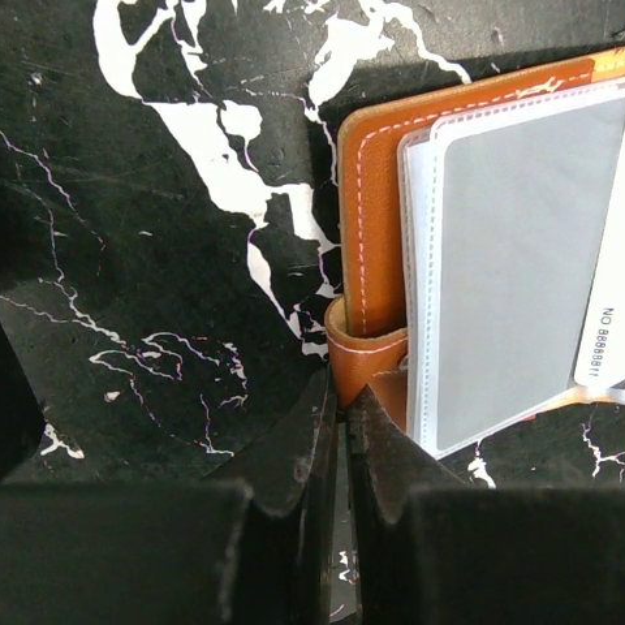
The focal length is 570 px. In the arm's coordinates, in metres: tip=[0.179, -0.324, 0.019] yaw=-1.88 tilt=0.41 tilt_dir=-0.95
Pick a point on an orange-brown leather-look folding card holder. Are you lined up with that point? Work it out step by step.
Orange-brown leather-look folding card holder: at (365, 318)
Spot straight below the gripper: (337, 377)
Gap right in the picture ≈ 0.002 m
Gap up in the picture ≈ 0.029 m
Picture right, in the arm's axes = (cos(yaw), sin(yaw)) = (cos(-1.88), sin(-1.88)) = (-0.304, -0.953)
Picture up, in the arm's axes = (-sin(yaw), cos(yaw)) = (0.953, -0.304)
Move = gap right · picture right + gap up · picture up = 0.002 · (-0.304, -0.953) + 0.029 · (0.953, -0.304) = (0.027, -0.011) m
Target = tip + move = (0.179, -0.324) + (0.027, -0.011) = (0.206, -0.335) m
Length of the move = √(0.027² + (-0.011)²) = 0.029 m
Lined up (within 0.02 m)? 0.029 ≥ 0.02, so no
